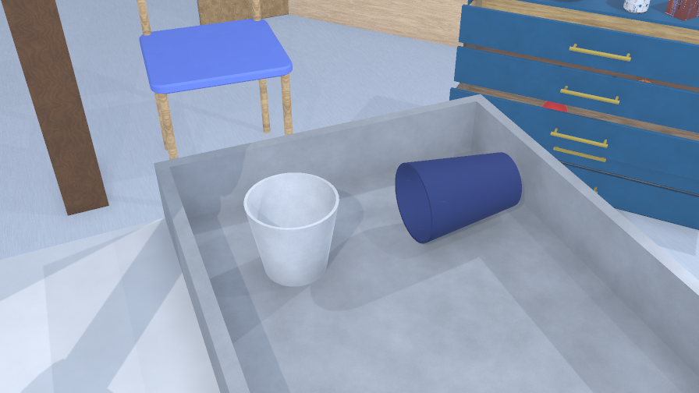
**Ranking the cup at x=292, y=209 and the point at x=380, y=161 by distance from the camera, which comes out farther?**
the point at x=380, y=161

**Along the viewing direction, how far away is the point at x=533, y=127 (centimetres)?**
214.2 cm

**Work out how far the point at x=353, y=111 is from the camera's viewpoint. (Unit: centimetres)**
285.3 cm

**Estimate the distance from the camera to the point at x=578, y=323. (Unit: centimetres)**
65.3 cm

